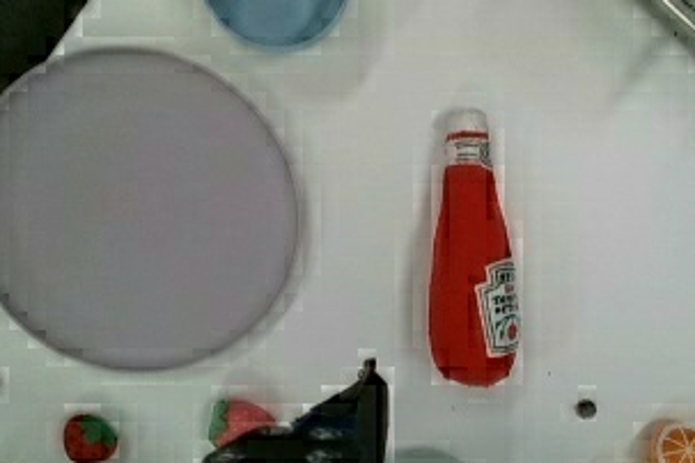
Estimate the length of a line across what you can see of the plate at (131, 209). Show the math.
True span ≈ 23.2 cm
Edge pixels: (130, 51), (130, 367)
Span in the image = 367 - 51 = 316 px
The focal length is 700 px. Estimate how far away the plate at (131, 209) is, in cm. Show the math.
Depth = focal length · true span / span in the image = 700 · 23.2 / 316 = 51.4 cm
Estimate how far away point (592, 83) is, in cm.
52.7
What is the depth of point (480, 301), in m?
0.485
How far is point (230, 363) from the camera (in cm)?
54.2
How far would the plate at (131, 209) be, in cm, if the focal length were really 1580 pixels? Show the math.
Depth = focal length · true span / span in the image = 1580 · 23.2 / 316 = 116.0 cm
